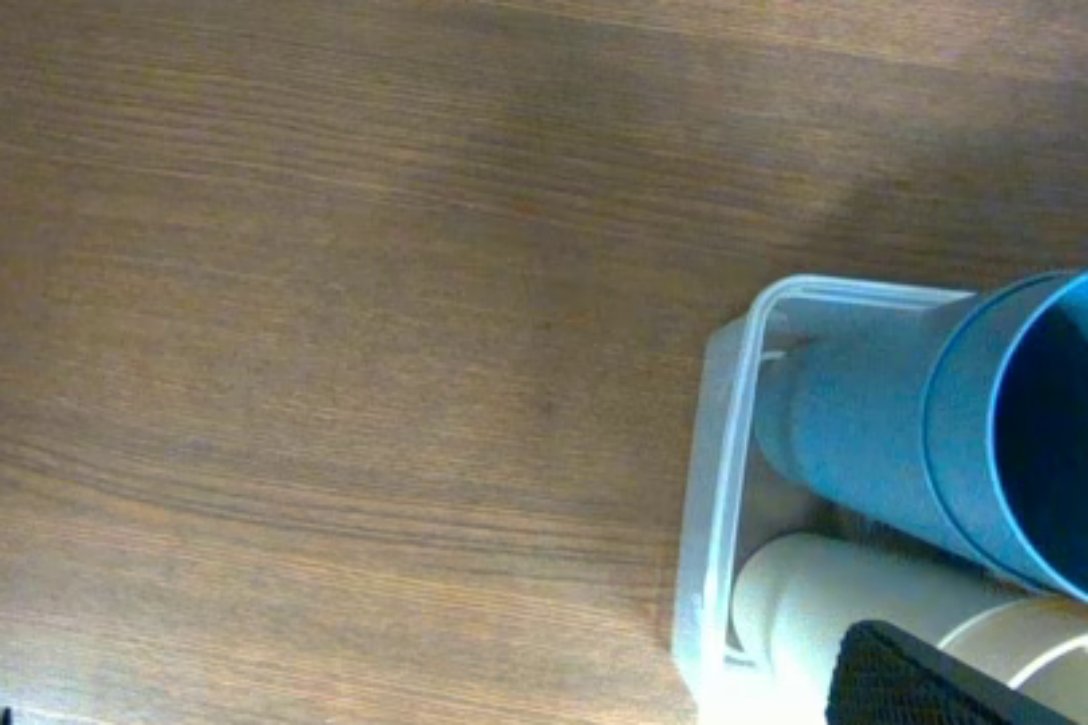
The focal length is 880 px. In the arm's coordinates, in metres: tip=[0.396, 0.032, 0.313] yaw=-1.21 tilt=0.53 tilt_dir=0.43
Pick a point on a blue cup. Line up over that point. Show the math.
Blue cup: at (1040, 420)
Where the gripper would land: (450, 486)
Error right in the image ≈ 0.205 m
Error up in the image ≈ 0.033 m
Image right, in the arm's axes = (cos(yaw), sin(yaw)) = (cos(-1.21), sin(-1.21)) = (0.353, -0.936)
Image up, in the arm's axes = (-sin(yaw), cos(yaw)) = (0.936, 0.353)
Move = error right × image right + error up × image up = 0.205 × (0.353, -0.936) + 0.033 × (0.936, 0.353) = (0.103, -0.180) m
Target = tip + move = (0.396, 0.032) + (0.103, -0.180) = (0.499, -0.148) m
Distance to move = √(0.103² + (-0.180)²) = 0.207 m
Already lined up (within 0.02 m)? 0.207 ≥ 0.02, so no
